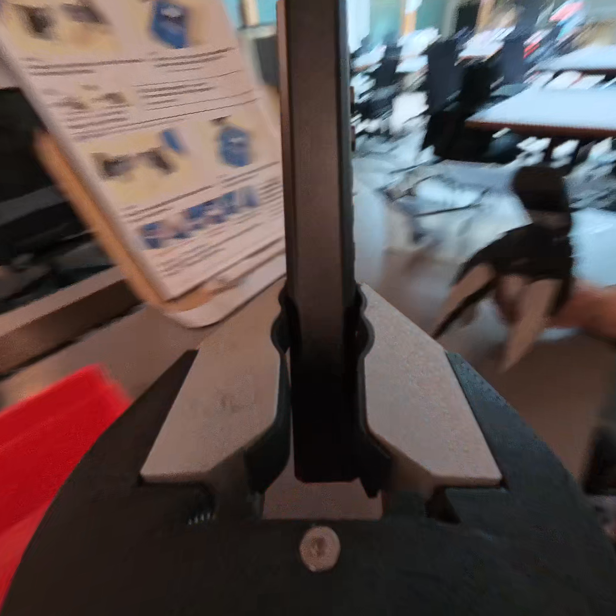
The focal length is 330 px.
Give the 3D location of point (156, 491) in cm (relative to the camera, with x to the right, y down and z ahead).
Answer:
(-2.7, 3.4, 6.2)

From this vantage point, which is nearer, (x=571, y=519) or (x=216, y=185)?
(x=571, y=519)

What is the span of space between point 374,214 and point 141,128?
49.4 centimetres

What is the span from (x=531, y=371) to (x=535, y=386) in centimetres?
2.3

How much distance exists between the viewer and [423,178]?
65.2 centimetres

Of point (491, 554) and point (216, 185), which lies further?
point (216, 185)

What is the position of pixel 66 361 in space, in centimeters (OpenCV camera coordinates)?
(-32.1, 7.1, 46.4)

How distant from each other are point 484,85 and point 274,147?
6.285ft

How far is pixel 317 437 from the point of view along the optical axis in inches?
4.48

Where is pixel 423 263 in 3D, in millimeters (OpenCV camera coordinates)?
(204, -78, 570)

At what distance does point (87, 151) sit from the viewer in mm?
358

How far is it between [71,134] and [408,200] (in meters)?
0.443

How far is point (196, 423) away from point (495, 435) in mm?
65

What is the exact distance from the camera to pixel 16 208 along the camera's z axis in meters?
1.516

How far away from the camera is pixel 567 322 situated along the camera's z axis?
38.5 cm

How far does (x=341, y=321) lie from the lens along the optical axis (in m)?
0.111

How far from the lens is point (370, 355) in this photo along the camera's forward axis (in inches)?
3.58

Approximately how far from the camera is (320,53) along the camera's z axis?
108 millimetres

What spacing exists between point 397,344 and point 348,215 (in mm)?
46

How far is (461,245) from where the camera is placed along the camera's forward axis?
1.771 ft
